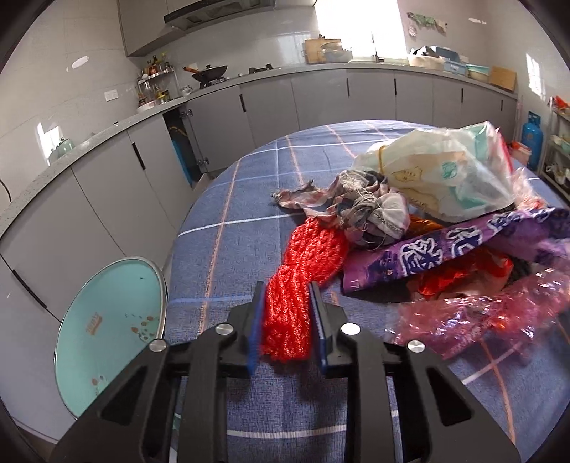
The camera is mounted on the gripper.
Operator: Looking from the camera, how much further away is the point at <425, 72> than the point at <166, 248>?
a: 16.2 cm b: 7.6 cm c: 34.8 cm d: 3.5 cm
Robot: a
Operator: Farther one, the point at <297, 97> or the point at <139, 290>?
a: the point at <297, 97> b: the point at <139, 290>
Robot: a
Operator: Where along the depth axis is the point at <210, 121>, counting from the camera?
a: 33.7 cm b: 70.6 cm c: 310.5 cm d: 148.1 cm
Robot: d
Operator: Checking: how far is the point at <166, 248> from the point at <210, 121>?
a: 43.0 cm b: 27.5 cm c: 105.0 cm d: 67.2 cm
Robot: c
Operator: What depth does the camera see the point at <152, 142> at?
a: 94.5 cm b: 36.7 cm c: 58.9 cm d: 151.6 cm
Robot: a
